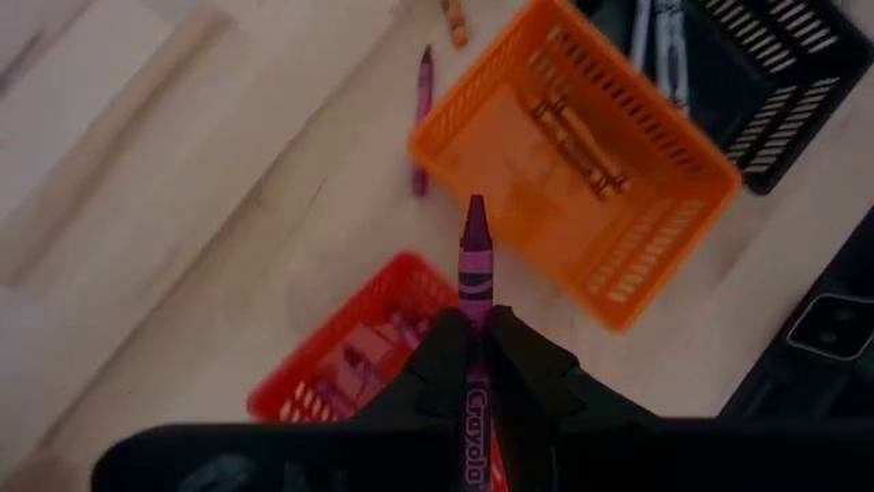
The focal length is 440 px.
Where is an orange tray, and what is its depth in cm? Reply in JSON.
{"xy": [553, 134], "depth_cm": 28.2}
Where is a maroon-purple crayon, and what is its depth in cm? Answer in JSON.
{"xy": [474, 258], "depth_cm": 9.6}
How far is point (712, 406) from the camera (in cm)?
30.9
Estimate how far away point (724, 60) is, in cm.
29.8
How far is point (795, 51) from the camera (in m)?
0.28
